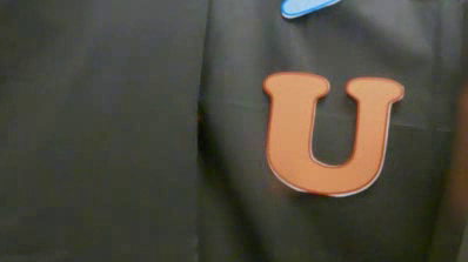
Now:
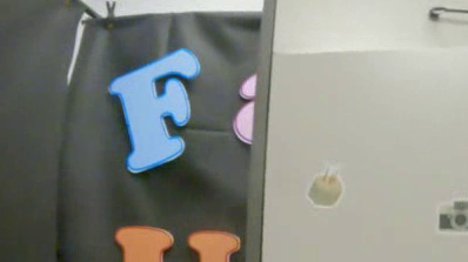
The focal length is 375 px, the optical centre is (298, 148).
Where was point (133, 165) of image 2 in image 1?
[288, 10]
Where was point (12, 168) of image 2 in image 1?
[156, 11]
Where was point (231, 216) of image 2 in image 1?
[392, 64]
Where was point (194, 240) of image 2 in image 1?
[353, 87]
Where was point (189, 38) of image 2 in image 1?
out of view
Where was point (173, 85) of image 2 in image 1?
out of view
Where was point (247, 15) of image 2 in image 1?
out of view
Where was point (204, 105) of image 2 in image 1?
out of view
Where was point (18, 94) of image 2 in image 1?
out of view
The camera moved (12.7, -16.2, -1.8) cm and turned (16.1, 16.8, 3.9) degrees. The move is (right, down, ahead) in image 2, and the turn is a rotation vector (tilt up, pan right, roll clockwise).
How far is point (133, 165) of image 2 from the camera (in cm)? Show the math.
In image 1: (288, 10)
Lens distortion: too large to triangulate
Depth by eye ≈ 90.9 cm
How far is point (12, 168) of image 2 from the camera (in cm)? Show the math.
In image 1: (156, 11)
Lens distortion: too large to triangulate
Depth by eye ≈ 67.2 cm
